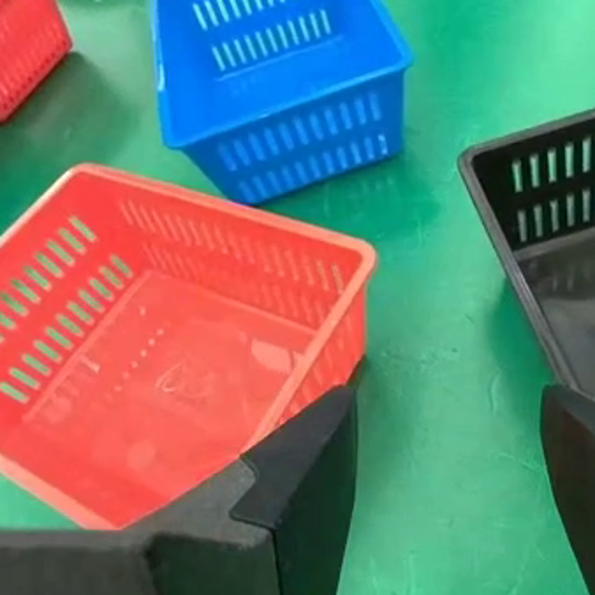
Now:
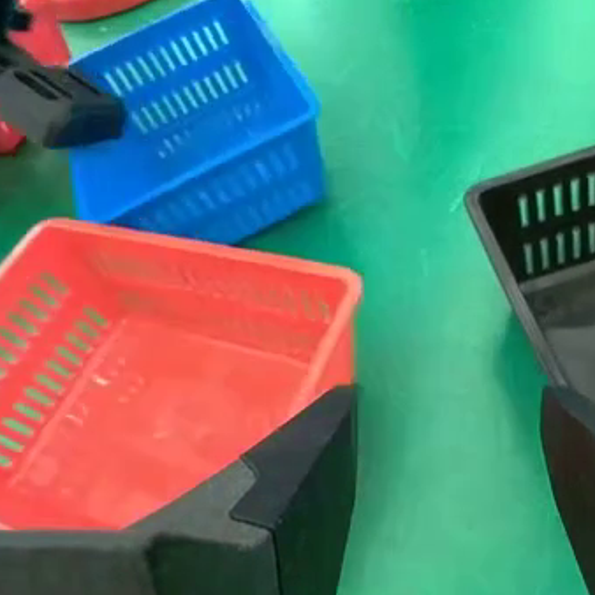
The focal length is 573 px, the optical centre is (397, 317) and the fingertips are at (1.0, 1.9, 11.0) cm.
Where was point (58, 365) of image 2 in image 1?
[80, 309]
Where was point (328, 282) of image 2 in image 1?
[343, 252]
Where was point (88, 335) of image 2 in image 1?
[111, 283]
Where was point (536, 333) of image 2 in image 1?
[533, 308]
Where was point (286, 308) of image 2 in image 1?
[301, 275]
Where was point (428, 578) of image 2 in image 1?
[423, 541]
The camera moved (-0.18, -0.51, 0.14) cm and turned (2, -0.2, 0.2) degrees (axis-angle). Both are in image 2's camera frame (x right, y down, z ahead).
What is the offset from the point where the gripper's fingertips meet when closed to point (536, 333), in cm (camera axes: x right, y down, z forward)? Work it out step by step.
In image 1: (533, 308)
Lens distortion: small
Without the rotation = (533, 308) rotated by (-2, 0.2, -0.2) degrees = (535, 328)
Disparity in y = 328 - 333 = -5 px, too small to triangulate
Depth ~ 17.3 cm
Right of the camera = (x - centre x) * depth / focal length = (536 - 397) * 17.3 / 573 = 4.2 cm
Down from the camera = (y - centre y) * depth / focal length = (333 - 317) * 17.3 / 573 = 0.5 cm
From the fingertips = (right, down, depth) - fingertips = (4.2, 0.5, 17.3) - (1.0, 1.9, 11.0) = (3.2, -1.4, 6.3) cm
Between the fingers? no
